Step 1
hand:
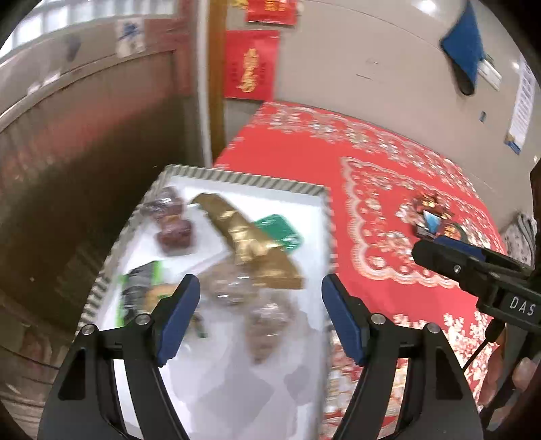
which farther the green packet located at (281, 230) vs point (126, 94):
point (126, 94)
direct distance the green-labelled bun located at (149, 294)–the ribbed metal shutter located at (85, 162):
29.5 centimeters
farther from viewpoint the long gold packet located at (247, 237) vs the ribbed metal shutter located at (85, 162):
the ribbed metal shutter
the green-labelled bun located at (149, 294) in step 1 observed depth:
14.6 centimeters
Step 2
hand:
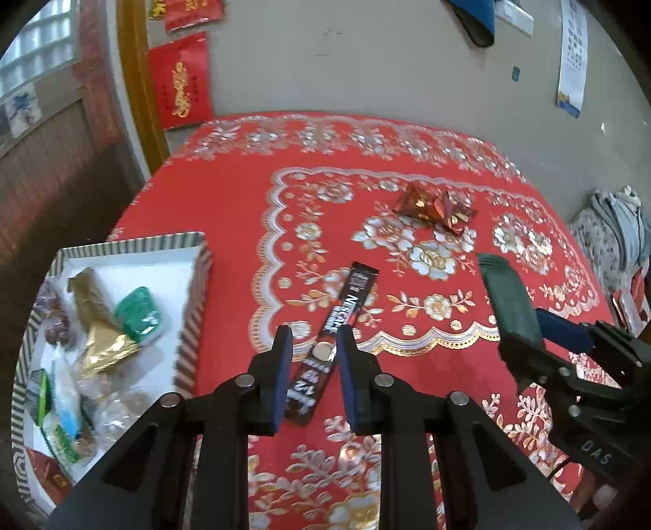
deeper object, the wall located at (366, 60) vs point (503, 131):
point (503, 131)
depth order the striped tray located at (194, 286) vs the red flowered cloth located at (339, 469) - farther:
the striped tray
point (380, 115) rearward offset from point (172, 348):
38.5 centimeters
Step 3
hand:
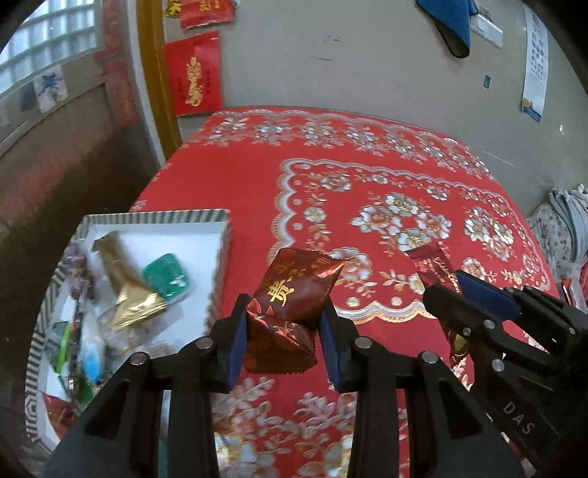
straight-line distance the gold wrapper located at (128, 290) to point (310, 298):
14.8 centimeters
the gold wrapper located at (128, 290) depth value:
15.2 centimeters
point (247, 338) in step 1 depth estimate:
15.2 centimeters
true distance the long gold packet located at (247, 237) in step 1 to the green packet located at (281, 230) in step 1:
6.1 centimeters
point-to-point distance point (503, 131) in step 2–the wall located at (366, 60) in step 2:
48.5 centimeters
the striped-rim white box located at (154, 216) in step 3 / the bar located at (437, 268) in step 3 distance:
28.1 centimeters
